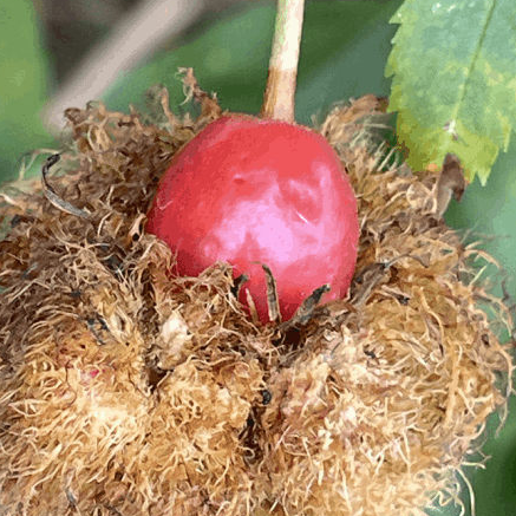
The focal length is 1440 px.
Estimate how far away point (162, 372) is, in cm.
9.7
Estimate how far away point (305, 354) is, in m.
0.096
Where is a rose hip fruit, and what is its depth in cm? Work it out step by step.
Position in the image: (261, 210)
Endpoints: (171, 165), (356, 258)
Span in pixels = sqrt((356 - 171)**2 + (258 - 165)**2) = 207 px
Real span ~ 1.4 cm
Depth = focal length * real span / span in pixels = 1440 * 1.4 / 207 = 9.7 cm
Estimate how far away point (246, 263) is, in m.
0.097
